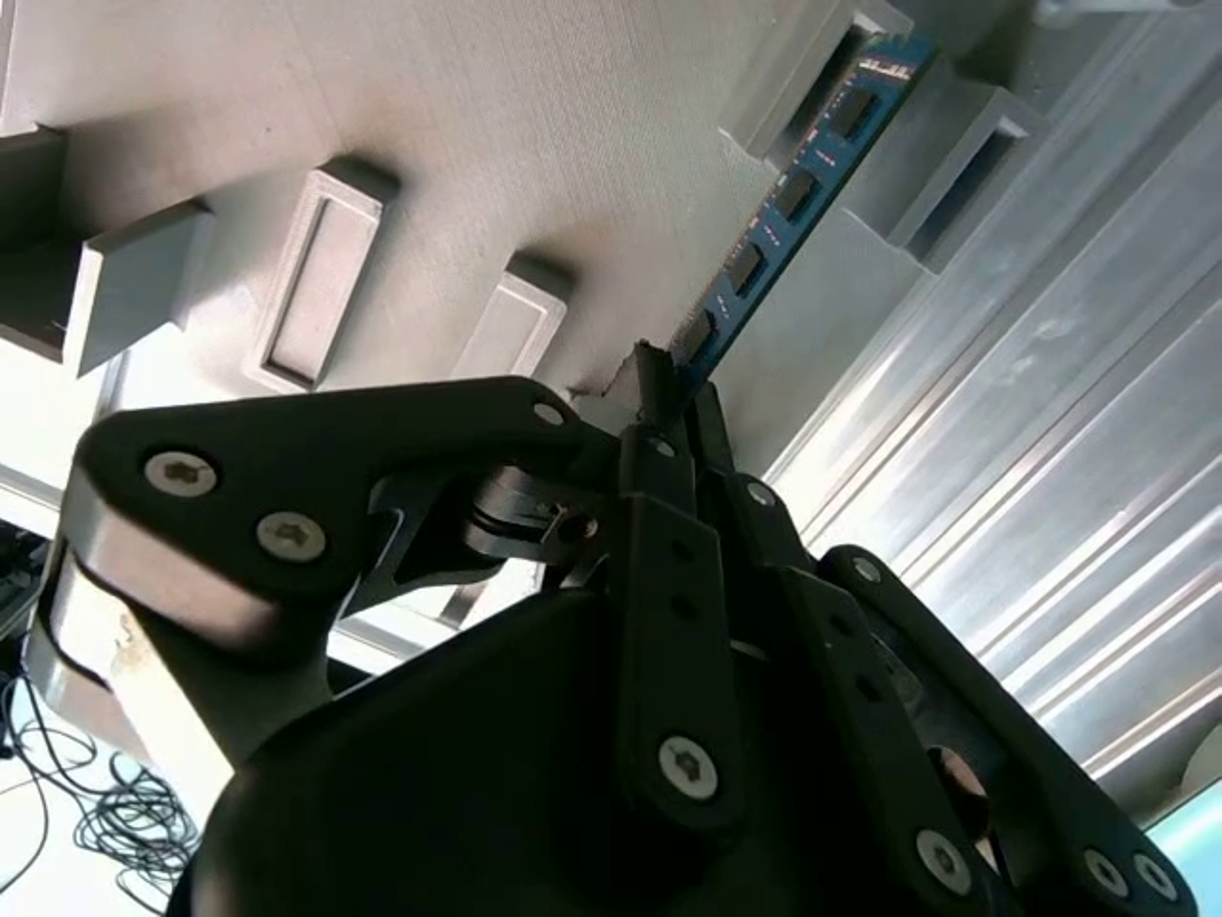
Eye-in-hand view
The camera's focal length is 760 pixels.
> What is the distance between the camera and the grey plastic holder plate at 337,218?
approximately 17.2 centimetres
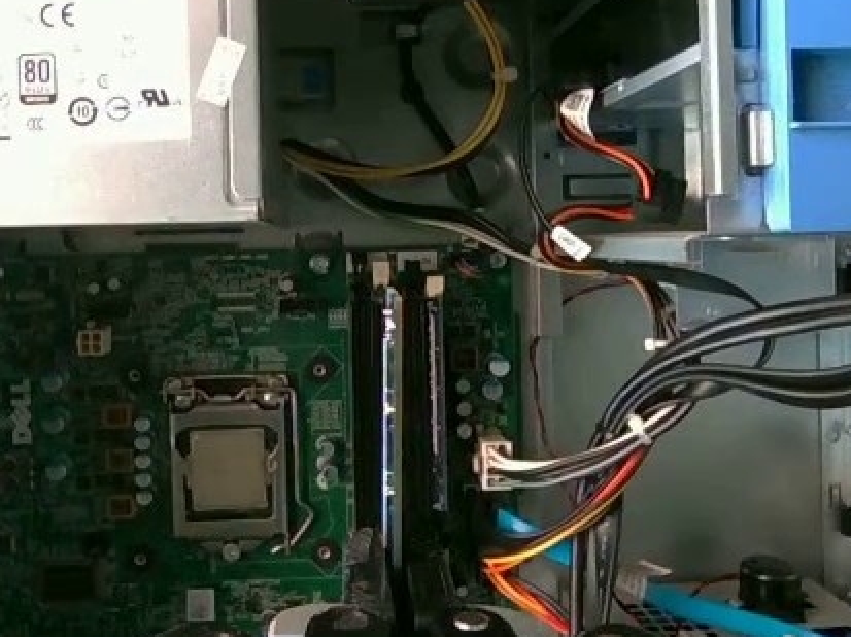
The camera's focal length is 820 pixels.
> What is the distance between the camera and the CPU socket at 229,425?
approximately 32.9 centimetres
